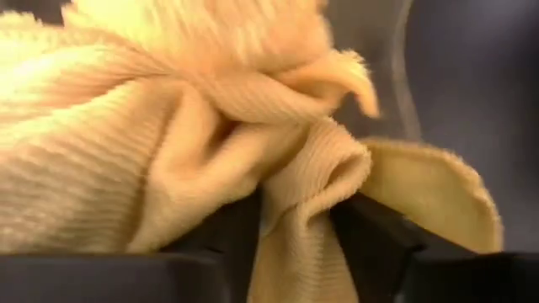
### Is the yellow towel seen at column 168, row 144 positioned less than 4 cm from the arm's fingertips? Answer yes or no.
No

